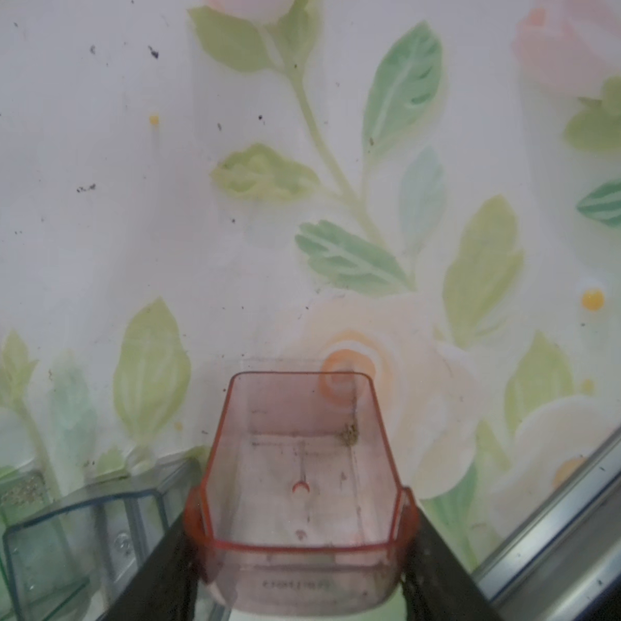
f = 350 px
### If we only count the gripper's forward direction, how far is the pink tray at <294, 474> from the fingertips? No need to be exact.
Approximately 4 cm

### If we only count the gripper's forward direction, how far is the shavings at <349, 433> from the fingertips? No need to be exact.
Approximately 4 cm

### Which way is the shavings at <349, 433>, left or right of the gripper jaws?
Right

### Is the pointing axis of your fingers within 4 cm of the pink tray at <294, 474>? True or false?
True

